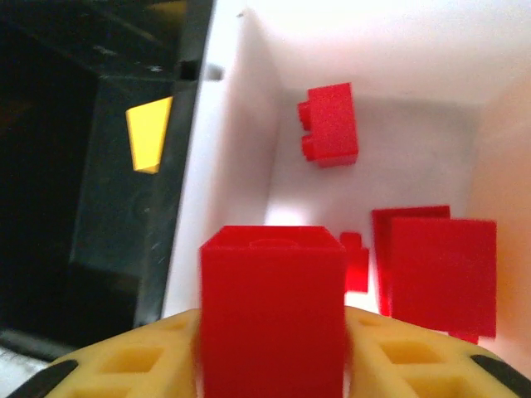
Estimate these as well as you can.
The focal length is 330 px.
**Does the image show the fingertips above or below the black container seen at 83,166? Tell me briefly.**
The fingertips appear below the black container seen at 83,166 in the image.

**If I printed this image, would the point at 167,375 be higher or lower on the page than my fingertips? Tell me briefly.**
The point at 167,375 is lower in the image.

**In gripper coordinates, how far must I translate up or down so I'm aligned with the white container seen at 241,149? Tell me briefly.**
Move 3.7 cm up.

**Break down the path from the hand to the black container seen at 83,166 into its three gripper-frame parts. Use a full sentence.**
Move 11.6 cm to the left, 0.5 cm up and 12.3 cm forward.

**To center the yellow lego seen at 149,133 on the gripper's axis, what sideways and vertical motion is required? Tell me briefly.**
Shift 5.9 cm to the left and 3.4 cm up.

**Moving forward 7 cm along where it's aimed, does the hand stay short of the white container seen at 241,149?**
No

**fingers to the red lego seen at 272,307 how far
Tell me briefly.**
Something like 2.9 cm.

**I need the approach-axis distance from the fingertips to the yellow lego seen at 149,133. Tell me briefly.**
Approx. 9.0 cm.

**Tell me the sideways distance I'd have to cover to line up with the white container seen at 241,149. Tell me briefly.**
About 1.1 cm to the left.

